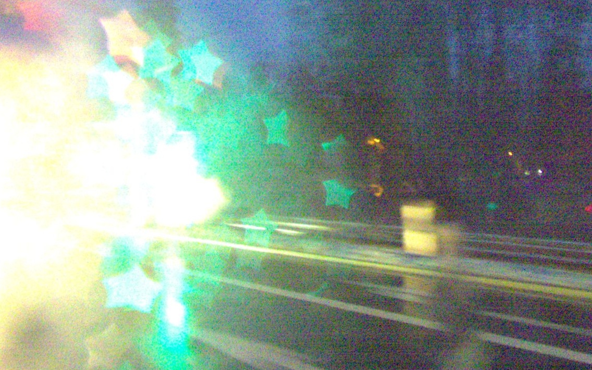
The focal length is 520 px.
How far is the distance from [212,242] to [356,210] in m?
20.5

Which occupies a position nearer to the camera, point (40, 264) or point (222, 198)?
point (40, 264)

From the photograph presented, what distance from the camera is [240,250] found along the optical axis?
38.9 feet

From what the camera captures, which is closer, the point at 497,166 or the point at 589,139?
the point at 589,139

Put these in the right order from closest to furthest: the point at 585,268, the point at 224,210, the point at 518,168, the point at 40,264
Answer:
the point at 585,268 → the point at 40,264 → the point at 224,210 → the point at 518,168

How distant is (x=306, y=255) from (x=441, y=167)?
33509mm

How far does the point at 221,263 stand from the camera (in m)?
15.7

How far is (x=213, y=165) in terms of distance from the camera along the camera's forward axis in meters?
36.6

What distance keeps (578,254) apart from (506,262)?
1823mm

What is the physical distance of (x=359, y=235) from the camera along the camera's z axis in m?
15.1

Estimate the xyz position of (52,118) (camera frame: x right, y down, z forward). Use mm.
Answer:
(-28900, -7844, 66877)

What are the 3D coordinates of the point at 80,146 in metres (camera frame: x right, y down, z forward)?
(-23.31, -4.12, 60.51)

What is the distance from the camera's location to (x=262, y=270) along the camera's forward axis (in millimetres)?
32574

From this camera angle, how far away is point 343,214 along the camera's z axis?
104 feet

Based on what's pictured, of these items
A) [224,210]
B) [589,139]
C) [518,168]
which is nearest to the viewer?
[589,139]

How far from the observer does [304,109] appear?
2732 centimetres

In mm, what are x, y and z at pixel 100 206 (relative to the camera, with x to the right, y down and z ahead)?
(-10296, 1108, 29385)

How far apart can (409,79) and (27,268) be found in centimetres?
2097

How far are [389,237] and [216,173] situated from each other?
23.0 metres

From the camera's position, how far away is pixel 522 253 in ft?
37.4

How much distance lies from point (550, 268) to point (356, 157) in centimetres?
2530

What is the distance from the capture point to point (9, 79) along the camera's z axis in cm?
8360
